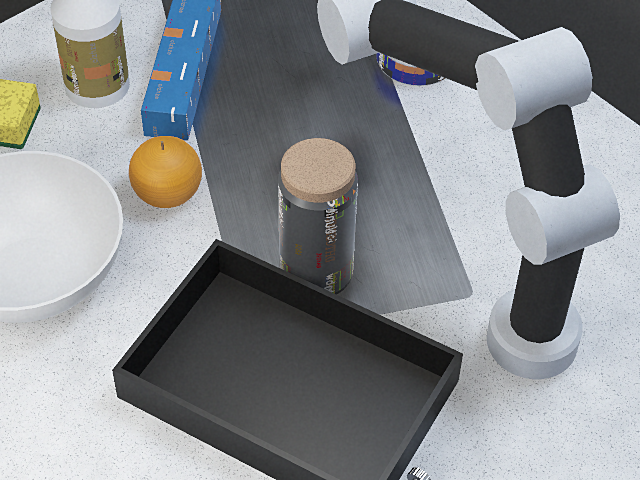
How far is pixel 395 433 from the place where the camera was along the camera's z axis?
1173 millimetres

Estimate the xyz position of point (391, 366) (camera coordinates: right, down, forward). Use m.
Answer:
(0.063, 0.111, 1.215)

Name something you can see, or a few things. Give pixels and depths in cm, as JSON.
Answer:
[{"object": "box", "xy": [180, 68], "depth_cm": 139.0}]

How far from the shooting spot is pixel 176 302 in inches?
47.74

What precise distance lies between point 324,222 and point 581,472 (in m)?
0.299

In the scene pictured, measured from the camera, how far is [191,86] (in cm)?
137.5

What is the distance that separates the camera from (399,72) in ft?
4.658

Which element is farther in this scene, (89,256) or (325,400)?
(89,256)

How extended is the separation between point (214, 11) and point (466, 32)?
1.437 feet

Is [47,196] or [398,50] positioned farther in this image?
[47,196]

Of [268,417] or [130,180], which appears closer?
[268,417]

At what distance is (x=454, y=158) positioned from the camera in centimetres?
137.2

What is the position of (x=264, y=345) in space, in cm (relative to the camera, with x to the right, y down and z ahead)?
(-4.9, 9.3, 122.6)

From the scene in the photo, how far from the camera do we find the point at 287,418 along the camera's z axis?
3.872 ft

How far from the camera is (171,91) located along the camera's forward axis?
1.370 meters

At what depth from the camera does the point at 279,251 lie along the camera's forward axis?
1.245 m

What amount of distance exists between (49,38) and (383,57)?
0.355m

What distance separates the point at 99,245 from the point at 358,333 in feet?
0.830
